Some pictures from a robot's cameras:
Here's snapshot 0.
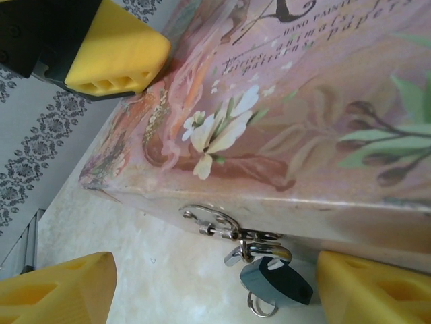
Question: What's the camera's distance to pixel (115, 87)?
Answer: Looks like 0.155 m.

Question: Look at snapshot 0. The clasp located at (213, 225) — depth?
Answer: About 0.083 m.

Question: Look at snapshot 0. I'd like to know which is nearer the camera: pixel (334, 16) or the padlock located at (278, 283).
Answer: Pixel (334, 16), by the look of it.

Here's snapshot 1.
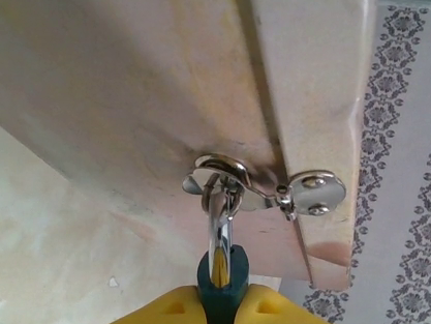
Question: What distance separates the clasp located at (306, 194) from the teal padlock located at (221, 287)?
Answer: About 0.026 m.

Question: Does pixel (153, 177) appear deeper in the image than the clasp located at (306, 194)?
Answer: Yes

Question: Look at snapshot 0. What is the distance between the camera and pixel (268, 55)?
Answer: 0.084 m, roughly.

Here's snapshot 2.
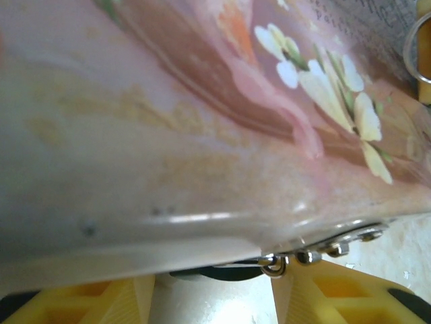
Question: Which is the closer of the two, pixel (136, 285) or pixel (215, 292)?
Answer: It's pixel (136, 285).

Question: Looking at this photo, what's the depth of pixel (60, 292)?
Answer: 0.062 m or so.

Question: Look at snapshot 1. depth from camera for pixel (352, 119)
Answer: About 0.066 m from the camera.

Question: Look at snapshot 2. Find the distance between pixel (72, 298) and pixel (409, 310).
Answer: approx 0.074 m

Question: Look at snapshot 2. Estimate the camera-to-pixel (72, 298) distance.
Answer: Somewhere near 0.059 m.

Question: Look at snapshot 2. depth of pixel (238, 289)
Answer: Roughly 0.123 m.

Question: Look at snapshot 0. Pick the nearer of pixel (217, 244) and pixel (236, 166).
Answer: The nearer one is pixel (236, 166).

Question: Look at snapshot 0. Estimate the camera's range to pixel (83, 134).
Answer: I'd estimate 0.627 m.

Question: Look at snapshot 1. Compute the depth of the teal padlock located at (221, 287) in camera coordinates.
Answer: Estimated at 0.081 m.

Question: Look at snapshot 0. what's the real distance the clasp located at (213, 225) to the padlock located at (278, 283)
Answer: Best guess: 0.046 m.

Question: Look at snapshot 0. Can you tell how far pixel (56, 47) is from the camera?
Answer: The depth is 0.156 m.

